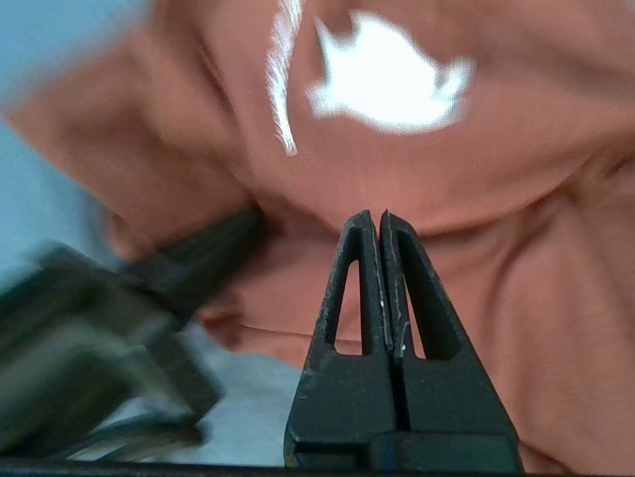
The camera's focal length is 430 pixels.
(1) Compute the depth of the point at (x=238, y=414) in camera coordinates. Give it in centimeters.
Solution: 24.4
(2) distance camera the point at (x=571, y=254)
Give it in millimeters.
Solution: 161
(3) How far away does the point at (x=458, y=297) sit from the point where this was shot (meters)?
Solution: 0.175
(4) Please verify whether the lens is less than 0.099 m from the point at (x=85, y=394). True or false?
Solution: False.
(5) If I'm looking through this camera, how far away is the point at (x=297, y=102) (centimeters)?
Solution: 19.4
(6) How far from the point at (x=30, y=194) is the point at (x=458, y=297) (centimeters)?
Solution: 28.5
